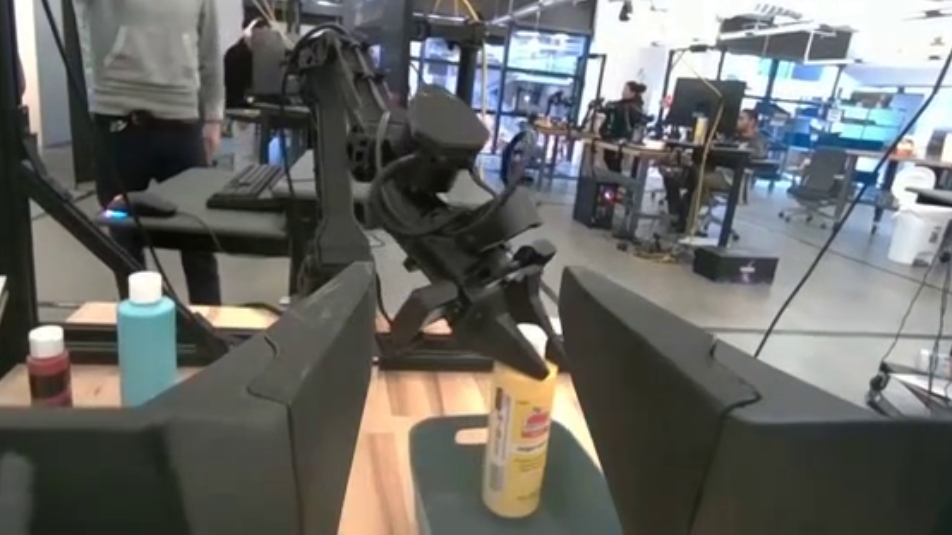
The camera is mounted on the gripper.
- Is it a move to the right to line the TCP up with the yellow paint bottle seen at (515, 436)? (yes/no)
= yes
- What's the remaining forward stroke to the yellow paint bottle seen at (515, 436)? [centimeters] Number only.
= 25.8
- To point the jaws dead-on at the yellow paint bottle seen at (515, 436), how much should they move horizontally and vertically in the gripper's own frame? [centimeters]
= 6.1 to the right, then 25.3 down
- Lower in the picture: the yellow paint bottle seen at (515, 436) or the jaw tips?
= the yellow paint bottle seen at (515, 436)
